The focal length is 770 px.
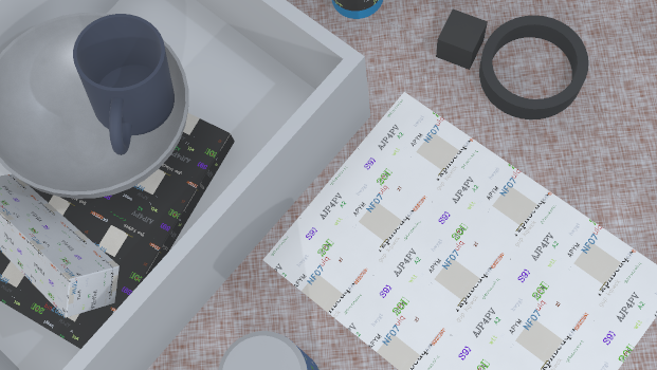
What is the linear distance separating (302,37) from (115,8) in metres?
0.252

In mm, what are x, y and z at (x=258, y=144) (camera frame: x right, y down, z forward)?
(-67, -39, 733)

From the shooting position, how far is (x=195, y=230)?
0.588m

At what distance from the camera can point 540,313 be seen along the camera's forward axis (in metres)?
0.662

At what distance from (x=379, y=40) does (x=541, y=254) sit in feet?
0.846

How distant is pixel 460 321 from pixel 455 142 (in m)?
0.167

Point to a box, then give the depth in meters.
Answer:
(42,244), 0.603 meters

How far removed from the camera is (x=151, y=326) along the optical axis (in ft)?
2.032

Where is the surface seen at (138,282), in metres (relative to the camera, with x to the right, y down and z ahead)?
(-0.169, 0.087, 0.679)

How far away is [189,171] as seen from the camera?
2.324 ft

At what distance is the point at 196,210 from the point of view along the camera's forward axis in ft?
2.356

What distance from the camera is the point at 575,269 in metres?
0.672

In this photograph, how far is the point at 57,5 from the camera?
0.732 metres

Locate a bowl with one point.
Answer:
(61,119)

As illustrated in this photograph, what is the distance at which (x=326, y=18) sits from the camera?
77.3cm

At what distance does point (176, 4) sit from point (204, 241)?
307 mm
